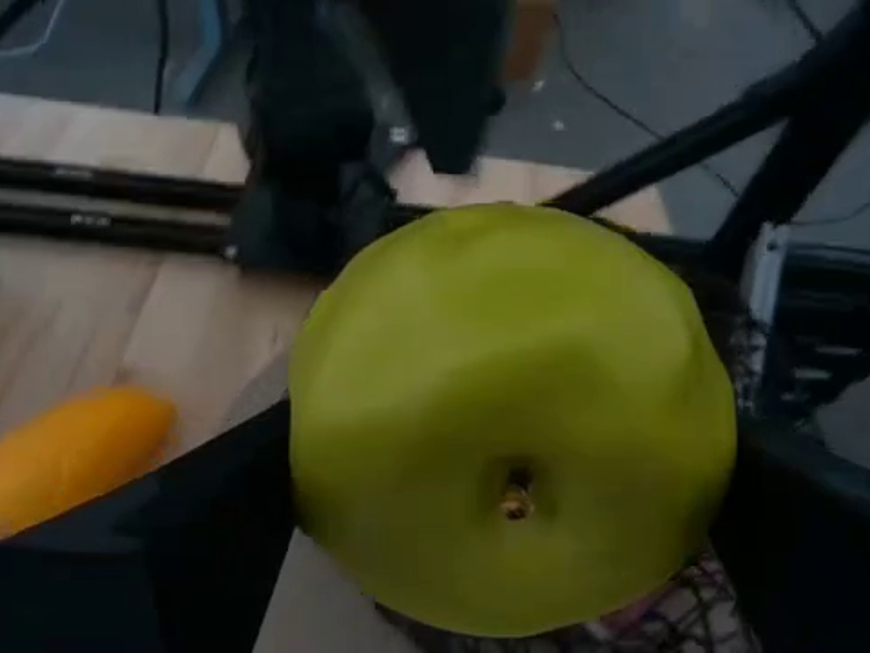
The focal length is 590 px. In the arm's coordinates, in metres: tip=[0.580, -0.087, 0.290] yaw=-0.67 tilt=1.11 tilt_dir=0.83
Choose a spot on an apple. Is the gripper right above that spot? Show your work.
Apple: pixel (513, 409)
Where the gripper would land: (506, 434)
Gap right in the picture ≈ -0.007 m
Gap up in the picture ≈ -0.017 m (measured in the arm's xy plane; from this camera angle, the point appears above the landing spot)
Picture right, in the arm's axes = (cos(yaw), sin(yaw)) = (cos(-0.67), sin(-0.67)) = (0.784, -0.621)
Picture up, in the arm's axes = (-sin(yaw), cos(yaw)) = (0.621, 0.784)
Move = gap right * picture right + gap up * picture up = -0.007 * (0.784, -0.621) + (-0.017) * (0.621, 0.784) = (-0.016, -0.009) m
New position = tip + move = (0.580, -0.087) + (-0.016, -0.009) = (0.564, -0.096) m
Length of the move = sqrt((-0.016)^2 + (-0.009)^2) = 0.018 m
Lined up (within 0.02 m)? 0.018 < 0.02, so yes
